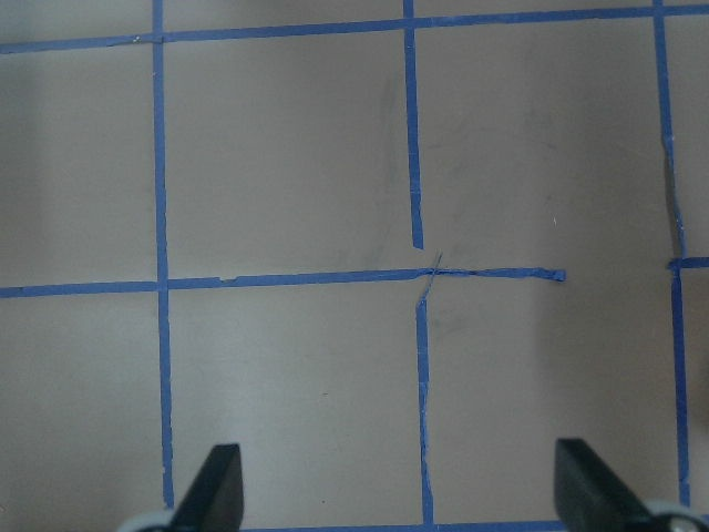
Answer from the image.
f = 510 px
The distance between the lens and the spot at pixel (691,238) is 479 millimetres.
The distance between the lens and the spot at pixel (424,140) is 487 millimetres.
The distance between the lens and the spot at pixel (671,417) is 476 millimetres.
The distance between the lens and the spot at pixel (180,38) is 496 millimetres.
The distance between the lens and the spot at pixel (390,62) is 490 millimetres.
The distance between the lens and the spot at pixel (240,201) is 490 millimetres.
